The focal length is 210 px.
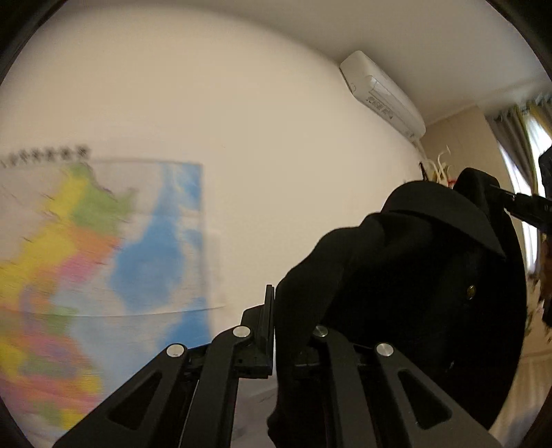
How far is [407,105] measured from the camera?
0.994 m

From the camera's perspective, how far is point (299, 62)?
726 millimetres

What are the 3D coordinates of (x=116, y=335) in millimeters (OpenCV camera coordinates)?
(-269, 166, 254)

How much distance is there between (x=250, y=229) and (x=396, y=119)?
4.131 feet

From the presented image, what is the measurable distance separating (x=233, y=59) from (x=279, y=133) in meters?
0.350

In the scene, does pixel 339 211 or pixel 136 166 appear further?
pixel 339 211

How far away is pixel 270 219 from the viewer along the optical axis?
0.479 meters

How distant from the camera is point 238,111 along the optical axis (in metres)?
0.494

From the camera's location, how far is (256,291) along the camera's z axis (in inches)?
16.57

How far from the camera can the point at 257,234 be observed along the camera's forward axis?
0.453 m

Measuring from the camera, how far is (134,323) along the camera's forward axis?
0.279 m

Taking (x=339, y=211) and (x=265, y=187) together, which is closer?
(x=265, y=187)

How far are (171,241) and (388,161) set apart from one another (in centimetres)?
102.3

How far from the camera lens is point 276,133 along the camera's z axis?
548 mm

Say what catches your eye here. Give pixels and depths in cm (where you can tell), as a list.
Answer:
- coloured map (86, 258)
- brass button (471, 292)
- air conditioner (382, 92): 86.1 cm
- large black garment (413, 275)

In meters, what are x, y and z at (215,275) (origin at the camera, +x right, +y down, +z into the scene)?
(-0.114, 0.072, 0.382)

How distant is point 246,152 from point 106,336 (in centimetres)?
49.1

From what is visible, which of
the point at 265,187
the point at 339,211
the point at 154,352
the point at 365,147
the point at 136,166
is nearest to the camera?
the point at 154,352
